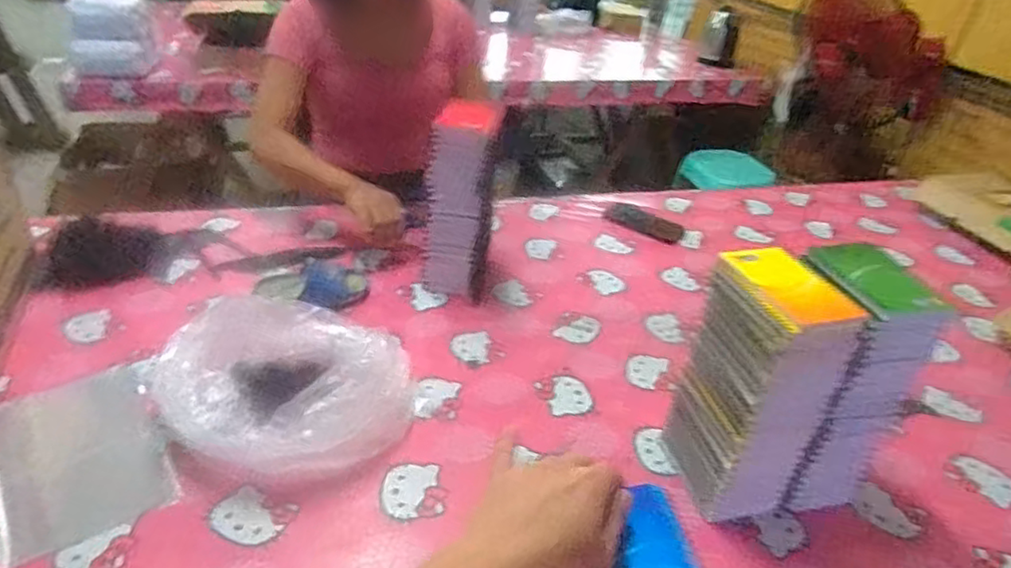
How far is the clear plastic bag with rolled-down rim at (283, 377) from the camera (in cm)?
77.8
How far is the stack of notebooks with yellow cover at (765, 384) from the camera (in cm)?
72.5
